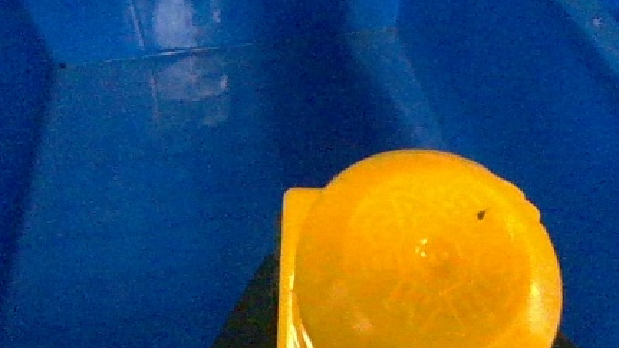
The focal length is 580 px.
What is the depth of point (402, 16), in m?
0.497
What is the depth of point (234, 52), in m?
0.508
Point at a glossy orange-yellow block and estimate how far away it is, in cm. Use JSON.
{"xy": [418, 318], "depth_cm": 6.2}
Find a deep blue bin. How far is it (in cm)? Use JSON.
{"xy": [106, 49], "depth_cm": 49.6}
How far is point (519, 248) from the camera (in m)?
0.066
